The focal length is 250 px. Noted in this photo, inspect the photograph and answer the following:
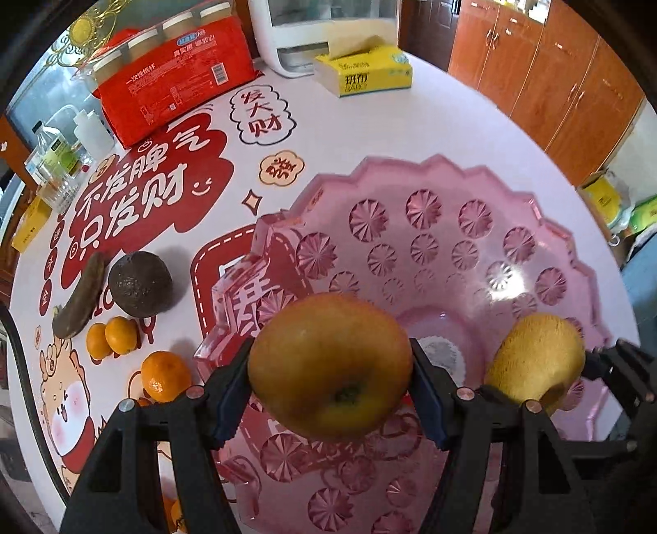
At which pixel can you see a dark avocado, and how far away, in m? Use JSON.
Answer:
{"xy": [140, 284], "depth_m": 0.158}

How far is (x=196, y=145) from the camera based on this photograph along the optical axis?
0.923ft

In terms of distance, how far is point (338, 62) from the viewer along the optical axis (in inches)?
10.51

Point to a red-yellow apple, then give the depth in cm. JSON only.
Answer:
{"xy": [330, 365], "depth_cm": 7.3}

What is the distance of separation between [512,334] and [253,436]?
0.597 feet

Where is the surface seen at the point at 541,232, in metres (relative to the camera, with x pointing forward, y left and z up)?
(0.138, -0.163, 0.035)

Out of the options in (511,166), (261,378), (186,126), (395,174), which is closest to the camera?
(261,378)

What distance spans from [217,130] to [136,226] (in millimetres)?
174

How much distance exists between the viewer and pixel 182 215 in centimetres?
23.3

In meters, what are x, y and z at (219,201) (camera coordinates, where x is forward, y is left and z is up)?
(0.235, 0.110, 0.079)

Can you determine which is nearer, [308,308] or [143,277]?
[308,308]

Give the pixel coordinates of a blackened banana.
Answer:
[80,302]

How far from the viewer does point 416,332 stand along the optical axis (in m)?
0.17

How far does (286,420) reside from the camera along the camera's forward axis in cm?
7.9

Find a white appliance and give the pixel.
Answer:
[311,29]

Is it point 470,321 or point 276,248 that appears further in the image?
point 470,321

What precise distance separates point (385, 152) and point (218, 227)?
194mm

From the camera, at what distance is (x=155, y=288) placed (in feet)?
0.54

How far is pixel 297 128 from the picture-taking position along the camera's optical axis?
0.905 feet

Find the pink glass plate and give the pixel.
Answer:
(451, 197)

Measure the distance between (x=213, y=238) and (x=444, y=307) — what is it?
0.686ft

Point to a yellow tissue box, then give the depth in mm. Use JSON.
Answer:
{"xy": [364, 71], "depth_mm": 268}

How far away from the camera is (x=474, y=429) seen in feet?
0.17
